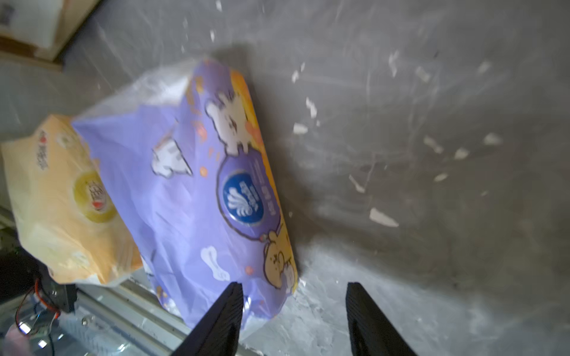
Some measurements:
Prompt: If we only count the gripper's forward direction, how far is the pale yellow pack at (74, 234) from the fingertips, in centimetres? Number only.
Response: 5.1

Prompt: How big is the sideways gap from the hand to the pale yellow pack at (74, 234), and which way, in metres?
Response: left by 0.162

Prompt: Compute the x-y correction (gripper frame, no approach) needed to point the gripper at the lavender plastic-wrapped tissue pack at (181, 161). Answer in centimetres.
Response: left by 6.0, up by 4.8

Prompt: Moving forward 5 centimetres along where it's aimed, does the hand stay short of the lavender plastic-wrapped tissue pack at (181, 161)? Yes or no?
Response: no

